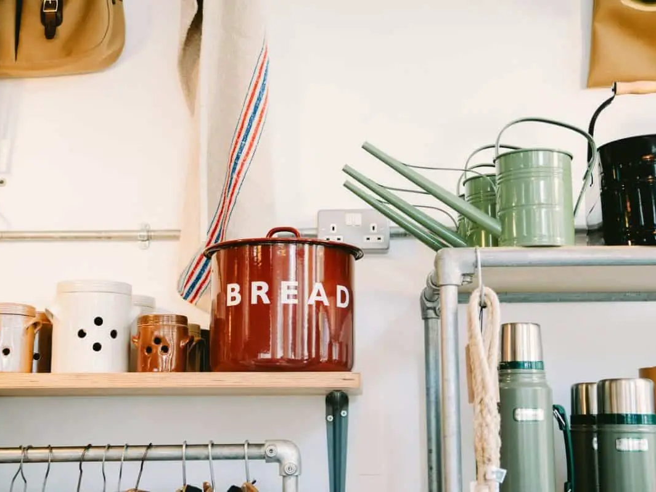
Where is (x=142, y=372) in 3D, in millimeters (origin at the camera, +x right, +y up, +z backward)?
(-276, -188, -1201)

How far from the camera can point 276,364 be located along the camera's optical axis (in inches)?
43.3

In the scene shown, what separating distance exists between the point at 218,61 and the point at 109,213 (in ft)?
1.22

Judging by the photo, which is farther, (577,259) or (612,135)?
(612,135)

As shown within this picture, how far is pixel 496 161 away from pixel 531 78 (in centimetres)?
48

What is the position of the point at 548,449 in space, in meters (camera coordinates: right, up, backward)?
(0.28, -0.26, -1.04)

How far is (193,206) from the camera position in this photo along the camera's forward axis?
1395 millimetres

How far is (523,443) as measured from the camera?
1.04 metres

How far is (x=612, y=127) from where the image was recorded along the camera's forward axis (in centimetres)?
151

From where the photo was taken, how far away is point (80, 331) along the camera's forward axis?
3.92ft

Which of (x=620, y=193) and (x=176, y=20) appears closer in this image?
(x=620, y=193)

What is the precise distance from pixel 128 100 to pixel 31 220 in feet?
0.97

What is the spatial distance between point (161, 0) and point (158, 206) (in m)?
0.42

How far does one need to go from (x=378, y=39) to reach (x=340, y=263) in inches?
23.4

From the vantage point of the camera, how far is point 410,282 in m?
1.48

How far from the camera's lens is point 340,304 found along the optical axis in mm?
1144

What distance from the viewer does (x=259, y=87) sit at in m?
1.37

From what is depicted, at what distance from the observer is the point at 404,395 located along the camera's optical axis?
4.71ft

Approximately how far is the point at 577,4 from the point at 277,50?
587mm

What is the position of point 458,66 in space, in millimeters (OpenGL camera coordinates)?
(251, 344, -1550)

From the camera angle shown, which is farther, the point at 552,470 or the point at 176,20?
the point at 176,20
